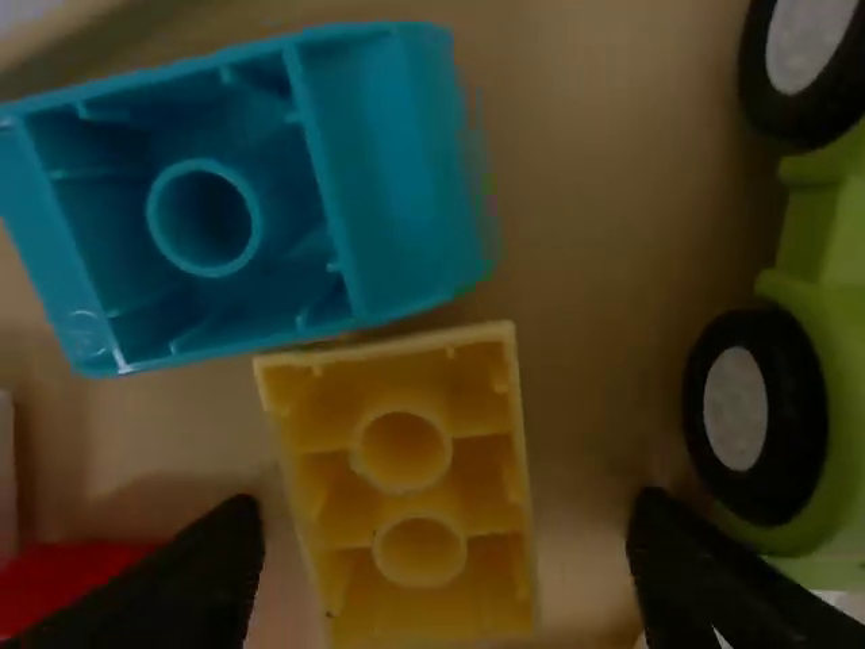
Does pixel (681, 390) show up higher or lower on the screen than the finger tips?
higher
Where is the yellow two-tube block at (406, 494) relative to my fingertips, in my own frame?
left by 1 centimetre, up by 2 centimetres, back by 1 centimetre
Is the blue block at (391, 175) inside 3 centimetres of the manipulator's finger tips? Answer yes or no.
no
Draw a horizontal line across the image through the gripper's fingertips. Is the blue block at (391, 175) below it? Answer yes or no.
no
